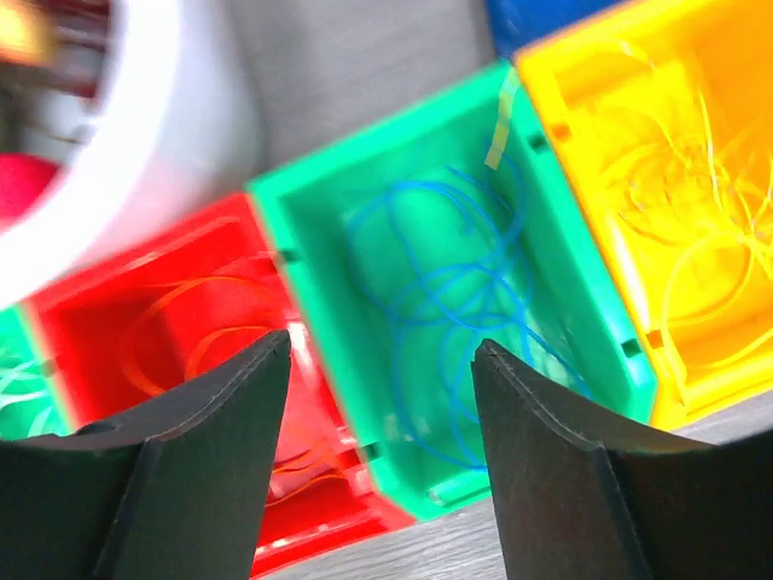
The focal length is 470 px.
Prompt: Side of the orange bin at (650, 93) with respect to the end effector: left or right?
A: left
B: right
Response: B

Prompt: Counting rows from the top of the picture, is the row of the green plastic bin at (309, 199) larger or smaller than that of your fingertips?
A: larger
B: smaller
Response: B

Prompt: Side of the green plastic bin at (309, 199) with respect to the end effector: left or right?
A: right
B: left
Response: B

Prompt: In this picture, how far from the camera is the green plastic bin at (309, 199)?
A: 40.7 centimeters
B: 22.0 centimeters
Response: B

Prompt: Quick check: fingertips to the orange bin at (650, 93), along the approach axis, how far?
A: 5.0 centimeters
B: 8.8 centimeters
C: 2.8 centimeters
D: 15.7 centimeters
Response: D

